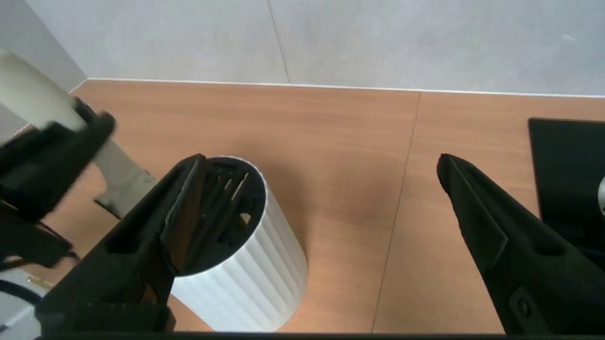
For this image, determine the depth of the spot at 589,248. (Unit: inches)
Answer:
about 15.6 in
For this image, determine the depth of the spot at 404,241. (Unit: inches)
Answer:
about 18.0 in
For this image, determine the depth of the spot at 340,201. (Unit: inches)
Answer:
about 20.9 in
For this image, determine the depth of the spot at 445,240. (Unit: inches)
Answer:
about 17.5 in
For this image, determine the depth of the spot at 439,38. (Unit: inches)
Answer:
about 21.3 in
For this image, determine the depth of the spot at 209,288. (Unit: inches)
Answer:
about 11.2 in
